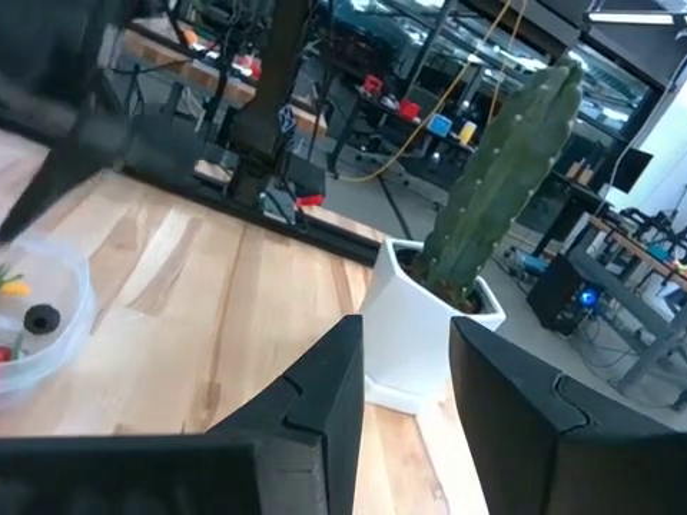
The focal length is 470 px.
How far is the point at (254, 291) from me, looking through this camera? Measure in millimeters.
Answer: 562
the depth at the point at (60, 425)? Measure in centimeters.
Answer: 32.1
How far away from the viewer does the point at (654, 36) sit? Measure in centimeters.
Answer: 446.4
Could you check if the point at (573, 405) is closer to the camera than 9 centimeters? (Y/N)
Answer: Y.
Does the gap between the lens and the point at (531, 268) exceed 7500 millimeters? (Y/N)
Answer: N.
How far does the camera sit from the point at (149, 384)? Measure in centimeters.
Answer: 38.2
